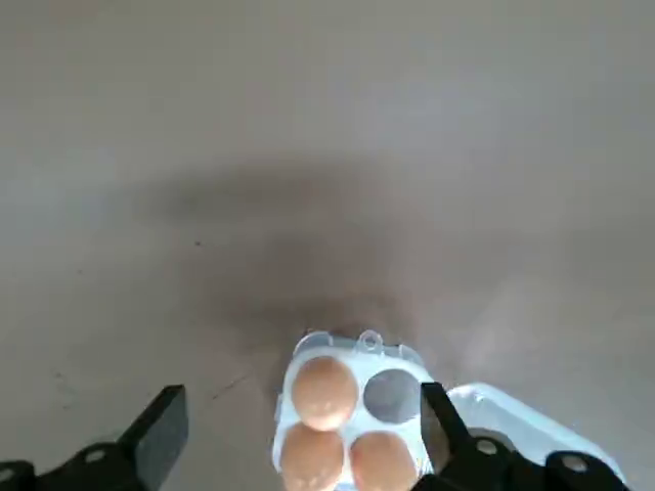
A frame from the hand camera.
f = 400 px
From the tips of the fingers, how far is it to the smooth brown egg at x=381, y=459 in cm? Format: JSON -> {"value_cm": 13.7}
